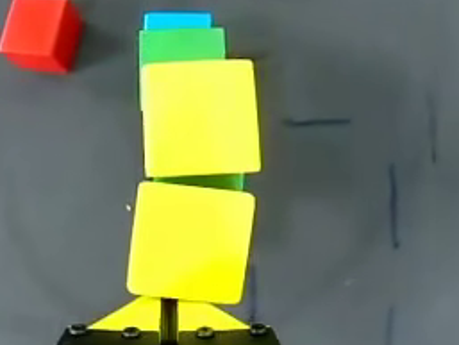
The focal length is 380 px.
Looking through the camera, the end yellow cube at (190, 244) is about 9 cm away.
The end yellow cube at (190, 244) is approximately 3 cm in width.
